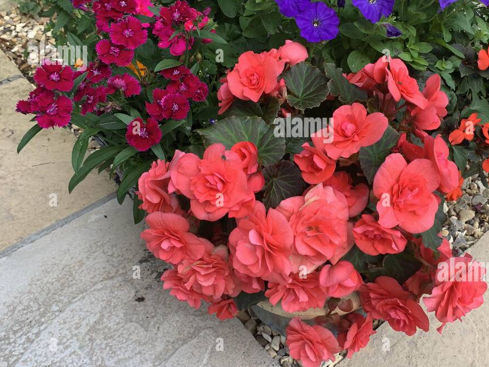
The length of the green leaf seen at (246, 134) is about 9.9 cm.
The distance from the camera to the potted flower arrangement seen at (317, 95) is 81.1 cm.
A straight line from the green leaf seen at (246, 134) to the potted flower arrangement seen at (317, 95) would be 9.5 cm long.
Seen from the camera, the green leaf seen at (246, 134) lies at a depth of 79.0 cm.
